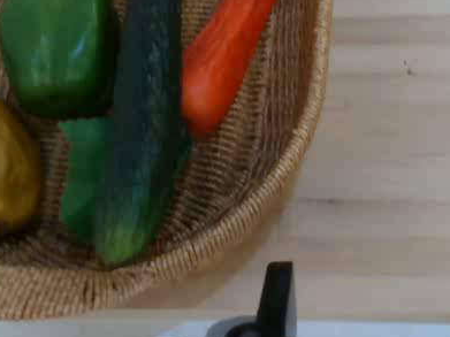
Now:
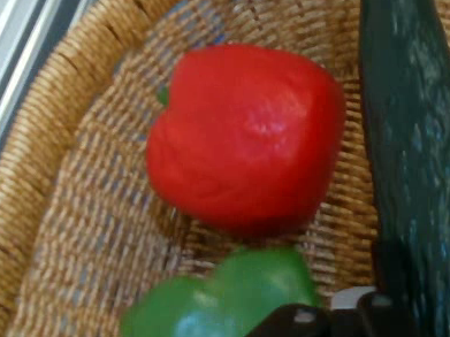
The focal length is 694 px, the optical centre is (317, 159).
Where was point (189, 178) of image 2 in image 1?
out of view
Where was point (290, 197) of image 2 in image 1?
out of view
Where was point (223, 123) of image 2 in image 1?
out of view
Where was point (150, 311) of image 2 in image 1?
[13, 1]
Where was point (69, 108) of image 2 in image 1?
out of view
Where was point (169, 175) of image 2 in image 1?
out of view
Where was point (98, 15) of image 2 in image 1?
out of view
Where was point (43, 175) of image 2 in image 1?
out of view
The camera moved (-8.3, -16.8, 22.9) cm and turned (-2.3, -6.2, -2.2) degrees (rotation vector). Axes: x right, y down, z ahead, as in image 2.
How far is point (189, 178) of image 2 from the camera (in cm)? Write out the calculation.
Same point in image 1: out of view, so can't triangulate
Depth by eye ≈ 23.7 cm
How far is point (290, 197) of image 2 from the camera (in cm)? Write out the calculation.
Same point in image 1: out of view, so can't triangulate
Depth by eye ≈ 24.0 cm
